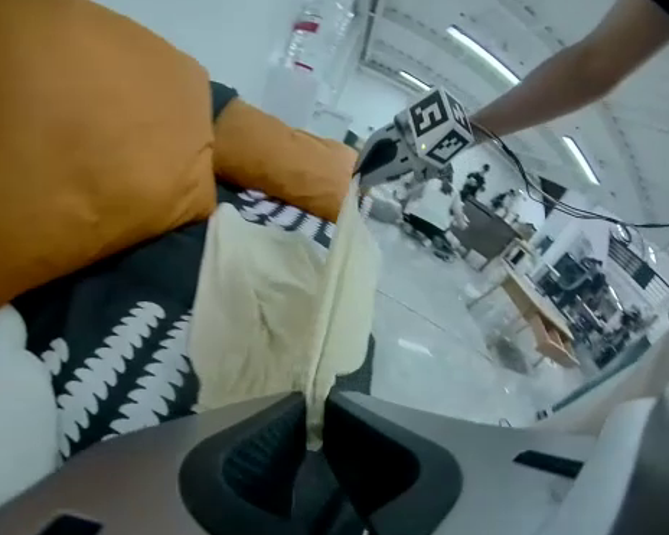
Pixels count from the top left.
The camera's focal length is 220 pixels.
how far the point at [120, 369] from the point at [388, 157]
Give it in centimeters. Roughly 48.1cm
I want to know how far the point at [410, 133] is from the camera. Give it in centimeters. Roughly 30.2cm
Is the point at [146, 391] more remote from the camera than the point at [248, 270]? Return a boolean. False
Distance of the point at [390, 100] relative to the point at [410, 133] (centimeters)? Roughly 590.9cm
